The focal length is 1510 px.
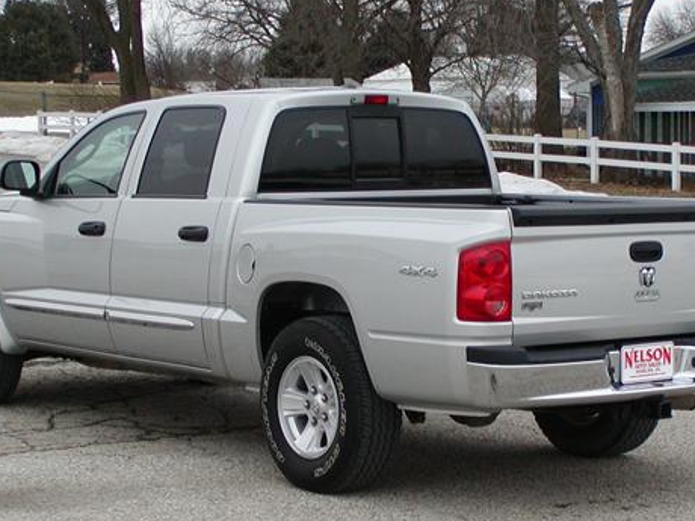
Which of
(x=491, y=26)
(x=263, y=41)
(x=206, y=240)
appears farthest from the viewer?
(x=263, y=41)

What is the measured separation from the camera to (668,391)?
22.1 ft

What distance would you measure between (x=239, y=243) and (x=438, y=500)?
5.27ft

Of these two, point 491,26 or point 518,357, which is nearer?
point 518,357

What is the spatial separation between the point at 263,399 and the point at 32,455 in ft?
4.53

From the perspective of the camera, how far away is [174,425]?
8.71 meters

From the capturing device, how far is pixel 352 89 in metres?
8.02

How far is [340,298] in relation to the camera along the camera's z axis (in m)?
7.04

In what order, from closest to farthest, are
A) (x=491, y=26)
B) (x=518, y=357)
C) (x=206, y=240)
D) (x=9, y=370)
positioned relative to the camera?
(x=518, y=357)
(x=206, y=240)
(x=9, y=370)
(x=491, y=26)

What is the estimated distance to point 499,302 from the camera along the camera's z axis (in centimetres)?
633

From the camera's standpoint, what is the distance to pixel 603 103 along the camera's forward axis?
41.0m

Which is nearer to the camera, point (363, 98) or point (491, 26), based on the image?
point (363, 98)

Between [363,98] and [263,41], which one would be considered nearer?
[363,98]

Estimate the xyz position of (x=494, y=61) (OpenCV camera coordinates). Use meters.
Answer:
(4.45, -6.03, 45.76)

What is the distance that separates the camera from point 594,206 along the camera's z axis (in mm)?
6716

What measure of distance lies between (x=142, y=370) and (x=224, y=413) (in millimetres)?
945

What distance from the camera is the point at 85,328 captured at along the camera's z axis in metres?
8.38

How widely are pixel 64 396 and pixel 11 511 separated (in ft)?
10.1

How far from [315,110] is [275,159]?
0.35 m

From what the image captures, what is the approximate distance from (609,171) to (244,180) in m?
27.7

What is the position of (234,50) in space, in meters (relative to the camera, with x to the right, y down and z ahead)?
(-3.85, -7.18, 51.78)

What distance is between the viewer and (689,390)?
6798mm

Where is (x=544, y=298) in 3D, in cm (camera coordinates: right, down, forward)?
(84, 16, 642)
